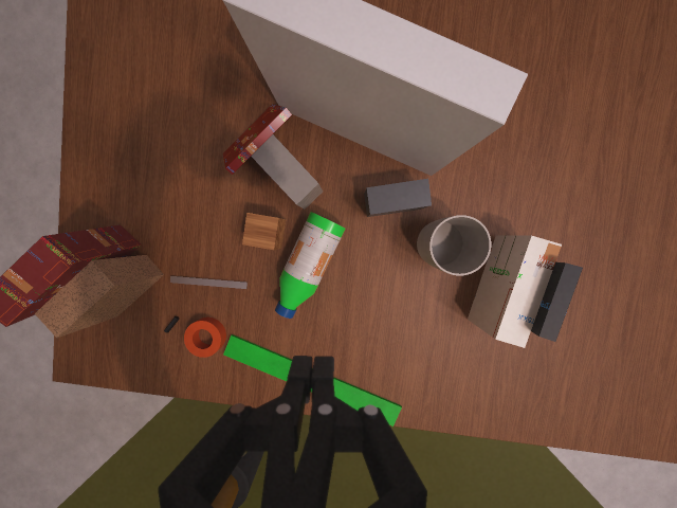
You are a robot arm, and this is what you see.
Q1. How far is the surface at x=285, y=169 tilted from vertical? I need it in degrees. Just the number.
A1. 90

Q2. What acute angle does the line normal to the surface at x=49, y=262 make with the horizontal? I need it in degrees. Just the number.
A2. 80

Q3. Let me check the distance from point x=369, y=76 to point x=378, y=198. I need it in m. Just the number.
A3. 0.154

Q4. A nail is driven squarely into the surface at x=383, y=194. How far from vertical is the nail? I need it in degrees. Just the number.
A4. 0

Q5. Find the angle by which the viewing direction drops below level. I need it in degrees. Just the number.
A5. 86

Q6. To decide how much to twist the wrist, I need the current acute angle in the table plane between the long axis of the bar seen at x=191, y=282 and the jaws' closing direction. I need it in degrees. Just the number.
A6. 4

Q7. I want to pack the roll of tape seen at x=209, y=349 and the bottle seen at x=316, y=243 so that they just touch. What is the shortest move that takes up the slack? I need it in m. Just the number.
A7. 0.100

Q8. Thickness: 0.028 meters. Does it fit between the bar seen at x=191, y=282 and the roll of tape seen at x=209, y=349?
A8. Yes

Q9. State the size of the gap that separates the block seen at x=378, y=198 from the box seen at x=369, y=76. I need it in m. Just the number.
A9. 0.022

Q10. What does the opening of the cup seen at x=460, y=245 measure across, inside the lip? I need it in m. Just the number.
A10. 0.072

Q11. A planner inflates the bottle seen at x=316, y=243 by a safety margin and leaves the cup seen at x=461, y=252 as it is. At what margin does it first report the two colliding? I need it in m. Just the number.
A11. 0.110

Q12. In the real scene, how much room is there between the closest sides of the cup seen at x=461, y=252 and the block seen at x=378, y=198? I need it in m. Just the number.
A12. 0.023

